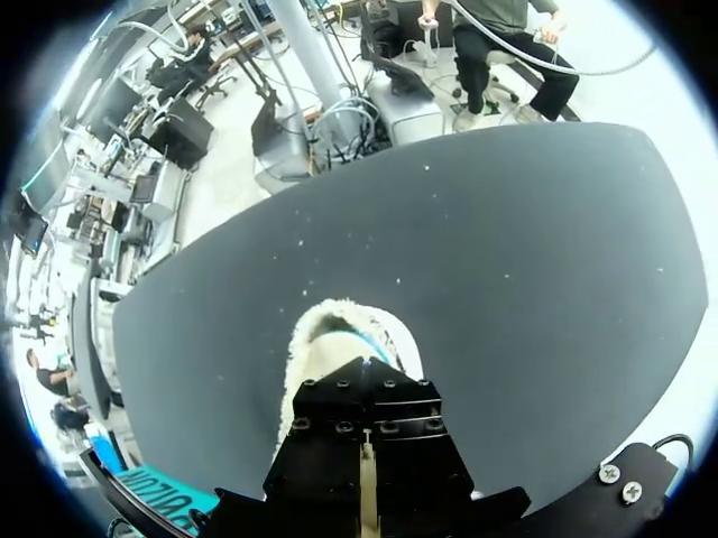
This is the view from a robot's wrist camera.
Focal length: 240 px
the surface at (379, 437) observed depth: 63 millimetres
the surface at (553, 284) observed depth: 142 millimetres
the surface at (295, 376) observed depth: 119 millimetres
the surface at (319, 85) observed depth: 647 millimetres
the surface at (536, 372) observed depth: 133 millimetres
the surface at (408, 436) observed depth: 63 millimetres
